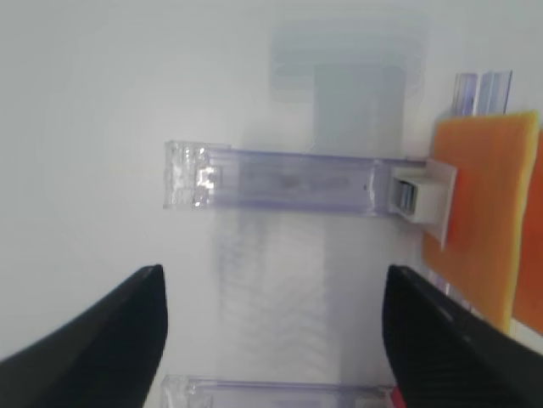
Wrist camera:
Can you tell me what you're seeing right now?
I see a pale, shiny surface with clear rail-like pieces on it, an orange panel at the right with a small white piece beside it, and two dark gripper fingers at the bottom.
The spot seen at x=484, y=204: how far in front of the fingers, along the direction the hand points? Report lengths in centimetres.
The approach depth from the fingertips to the spot seen at x=484, y=204 is about 5.8 cm.
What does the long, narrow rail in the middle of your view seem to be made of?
Clear plastic
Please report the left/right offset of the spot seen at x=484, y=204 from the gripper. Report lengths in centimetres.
To be in line with the spot seen at x=484, y=204, the fingertips should slide 8.9 cm to the right.
